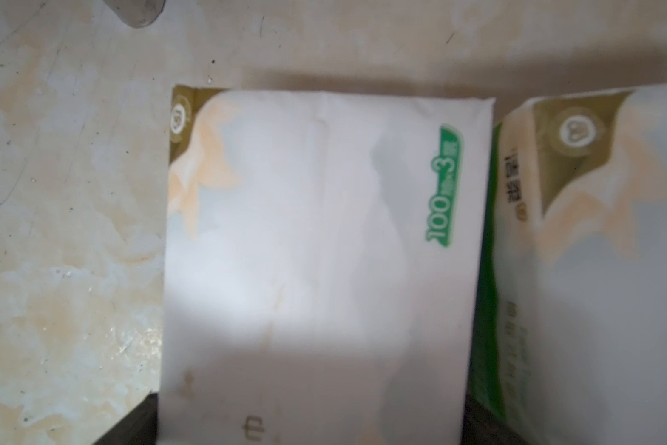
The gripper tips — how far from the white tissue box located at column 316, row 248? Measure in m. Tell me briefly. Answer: About 0.055 metres.
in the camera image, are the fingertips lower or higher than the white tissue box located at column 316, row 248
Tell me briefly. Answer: In the camera image, the fingertips appear lower than the white tissue box located at column 316, row 248.
